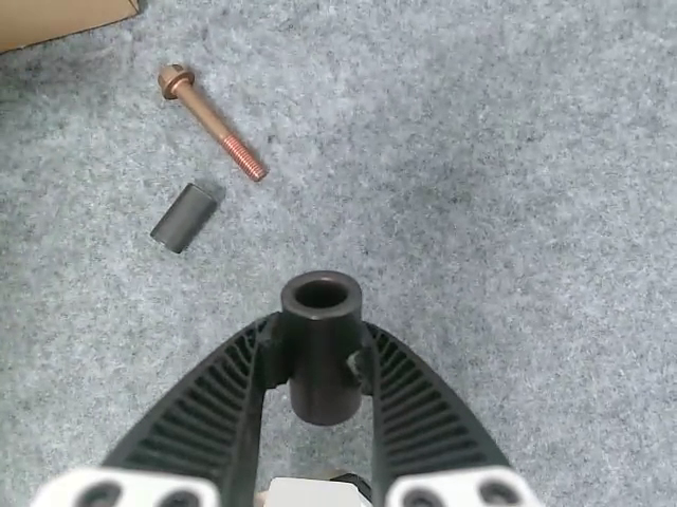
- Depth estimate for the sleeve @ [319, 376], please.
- about 120 mm
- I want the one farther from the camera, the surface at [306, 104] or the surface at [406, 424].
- the surface at [306, 104]
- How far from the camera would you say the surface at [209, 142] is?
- about 264 mm
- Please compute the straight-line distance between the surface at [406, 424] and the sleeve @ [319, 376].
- about 33 mm
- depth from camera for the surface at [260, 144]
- about 265 mm
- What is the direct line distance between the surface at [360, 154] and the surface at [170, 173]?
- about 104 mm
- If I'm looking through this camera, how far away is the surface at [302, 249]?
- about 259 mm
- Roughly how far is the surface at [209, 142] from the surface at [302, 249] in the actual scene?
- about 79 mm
